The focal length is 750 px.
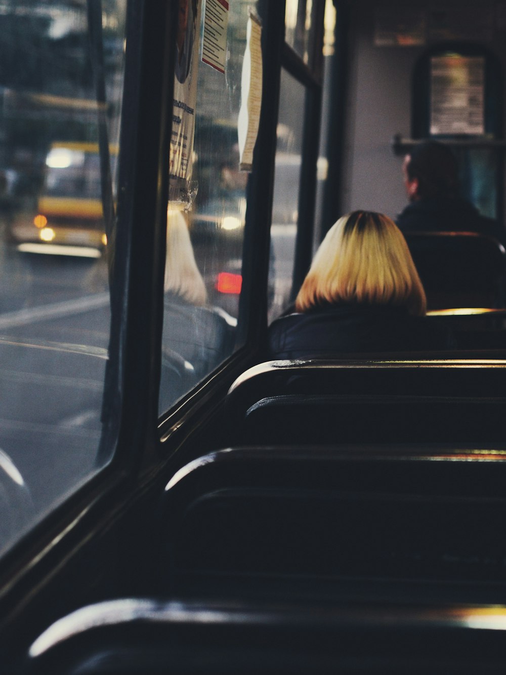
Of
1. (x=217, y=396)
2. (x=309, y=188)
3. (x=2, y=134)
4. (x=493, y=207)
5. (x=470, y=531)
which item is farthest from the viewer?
(x=493, y=207)

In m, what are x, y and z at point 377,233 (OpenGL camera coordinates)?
(0.33, 0.27, -1.98)

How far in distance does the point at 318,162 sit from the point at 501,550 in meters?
2.61

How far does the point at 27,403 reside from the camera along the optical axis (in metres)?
1.05

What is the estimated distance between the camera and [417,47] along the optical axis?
3994 millimetres

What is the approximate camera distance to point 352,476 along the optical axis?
1.10 m

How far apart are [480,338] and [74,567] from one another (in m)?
1.86

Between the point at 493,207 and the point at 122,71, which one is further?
the point at 493,207

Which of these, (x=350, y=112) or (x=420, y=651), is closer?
(x=420, y=651)

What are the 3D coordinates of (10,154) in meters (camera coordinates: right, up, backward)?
(-0.28, 0.21, -0.88)

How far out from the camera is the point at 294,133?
299 cm

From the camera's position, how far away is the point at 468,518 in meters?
1.06

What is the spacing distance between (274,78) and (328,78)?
1746 mm

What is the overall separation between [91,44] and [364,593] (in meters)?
0.88

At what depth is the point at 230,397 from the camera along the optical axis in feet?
4.65

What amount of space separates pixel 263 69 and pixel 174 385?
1166 millimetres

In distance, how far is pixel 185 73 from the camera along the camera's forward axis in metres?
1.32

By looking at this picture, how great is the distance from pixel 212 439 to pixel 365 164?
2.79m

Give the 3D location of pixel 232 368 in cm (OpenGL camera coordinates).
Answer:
(-5, -8, -199)

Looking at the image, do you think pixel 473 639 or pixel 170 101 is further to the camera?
pixel 170 101

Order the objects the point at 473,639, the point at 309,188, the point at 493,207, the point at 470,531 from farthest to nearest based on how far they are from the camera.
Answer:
the point at 493,207
the point at 309,188
the point at 470,531
the point at 473,639

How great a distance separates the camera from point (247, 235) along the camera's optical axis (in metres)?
2.30

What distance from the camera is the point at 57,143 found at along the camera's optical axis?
39.2 inches
